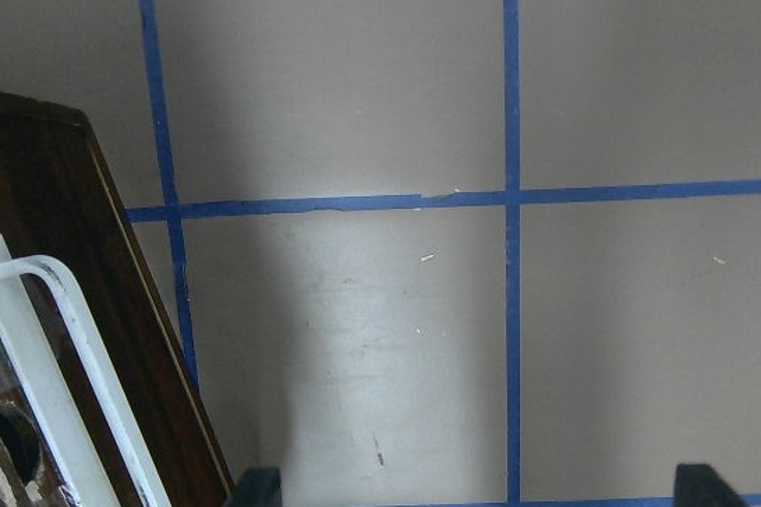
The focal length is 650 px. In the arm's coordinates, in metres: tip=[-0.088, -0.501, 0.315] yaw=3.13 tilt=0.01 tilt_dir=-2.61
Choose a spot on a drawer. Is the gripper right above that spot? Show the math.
Drawer: at (56, 199)
Going straight down, the gripper lands at: (450, 289)
Offset right in the image ≈ -0.228 m
Offset up in the image ≈ 0.069 m
Image right, in the arm's axes = (cos(yaw), sin(yaw)) = (cos(3.13), sin(3.13)) = (-1.000, 0.012)
Image up, in the arm's axes = (-sin(yaw), cos(yaw)) = (-0.012, -1.000)
Move = offset right × image right + offset up × image up = -0.228 × (-1.000, 0.012) + 0.069 × (-0.012, -1.000) = (0.227, -0.072) m
Goal = tip + move = (-0.088, -0.501) + (0.227, -0.072) = (0.139, -0.573) m
Distance to move = √(0.227² + (-0.072)²) = 0.238 m
Lined up (within 0.02 m)? 0.238 ≥ 0.02, so no
